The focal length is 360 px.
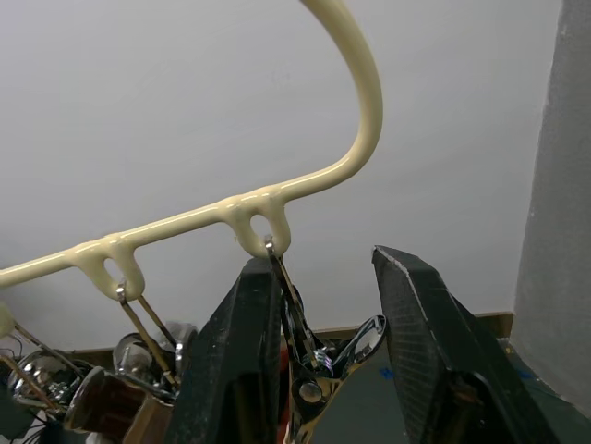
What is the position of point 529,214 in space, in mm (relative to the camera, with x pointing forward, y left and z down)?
(817, -536, -12)

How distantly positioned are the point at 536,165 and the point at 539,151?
0.031m

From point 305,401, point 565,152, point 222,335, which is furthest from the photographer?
point 565,152

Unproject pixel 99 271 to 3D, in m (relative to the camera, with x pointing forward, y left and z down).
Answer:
(0.102, 0.056, 0.015)

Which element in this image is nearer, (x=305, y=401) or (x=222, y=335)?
(x=222, y=335)

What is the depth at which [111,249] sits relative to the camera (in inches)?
3.88

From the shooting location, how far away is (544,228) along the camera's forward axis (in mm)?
777

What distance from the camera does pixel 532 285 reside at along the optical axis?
85.5 centimetres

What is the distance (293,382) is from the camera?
0.298 ft

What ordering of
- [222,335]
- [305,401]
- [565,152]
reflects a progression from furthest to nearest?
[565,152] → [305,401] → [222,335]

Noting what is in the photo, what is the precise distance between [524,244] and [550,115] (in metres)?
0.311

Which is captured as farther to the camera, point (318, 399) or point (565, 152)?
point (565, 152)

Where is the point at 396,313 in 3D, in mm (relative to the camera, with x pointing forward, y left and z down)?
(83, -23, 22)

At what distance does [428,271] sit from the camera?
0.081 m

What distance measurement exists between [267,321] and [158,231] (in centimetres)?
4.9

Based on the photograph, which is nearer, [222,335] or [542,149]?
[222,335]

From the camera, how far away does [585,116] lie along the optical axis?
2.041 feet

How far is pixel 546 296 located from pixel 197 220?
95.4cm

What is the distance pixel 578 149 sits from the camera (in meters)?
0.650

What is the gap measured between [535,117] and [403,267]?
0.858 m

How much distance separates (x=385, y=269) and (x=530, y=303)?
0.983m

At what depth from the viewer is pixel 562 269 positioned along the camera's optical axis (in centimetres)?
74.9

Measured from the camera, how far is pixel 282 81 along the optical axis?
733mm
